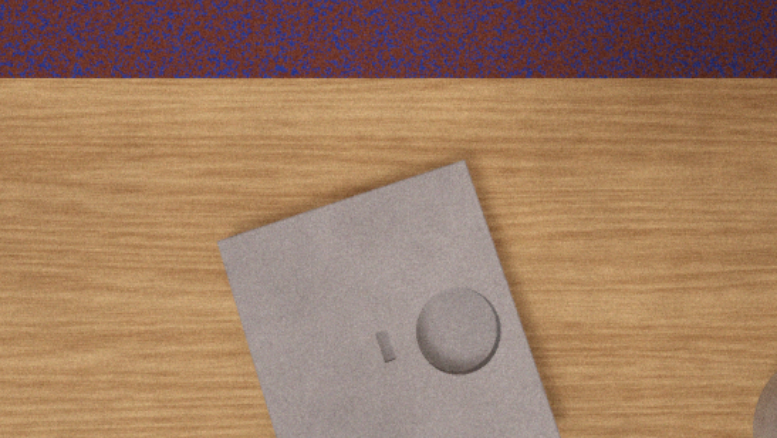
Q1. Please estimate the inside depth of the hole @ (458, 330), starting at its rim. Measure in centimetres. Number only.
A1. 1.1

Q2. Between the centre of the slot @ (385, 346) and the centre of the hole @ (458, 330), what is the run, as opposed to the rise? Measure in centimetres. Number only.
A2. 2.6

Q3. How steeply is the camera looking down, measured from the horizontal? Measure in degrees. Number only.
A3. 86

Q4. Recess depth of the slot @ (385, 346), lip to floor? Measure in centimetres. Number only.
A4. 0.3

